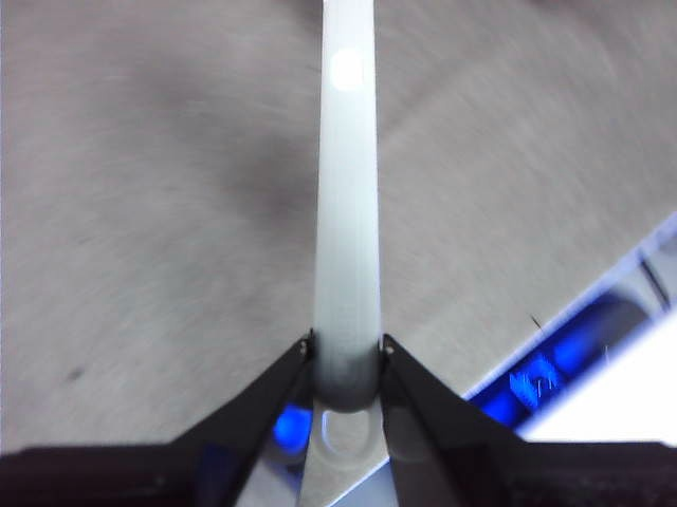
What's the range from the camera to the point at (15, 405)?
A. 0.64 metres
B. 1.22 metres
C. 0.18 metres
D. 0.34 metres
Answer: D
What's the range from the camera to the point at (59, 274)?
A. 0.35 metres
B. 0.52 metres
Answer: A
What's the range from the camera to the point at (636, 199)?
A. 0.54 metres
B. 0.20 metres
C. 0.33 metres
Answer: C
What's the range from the camera to the point at (608, 89)?
A. 0.34 metres
B. 1.43 metres
C. 0.70 metres
Answer: A
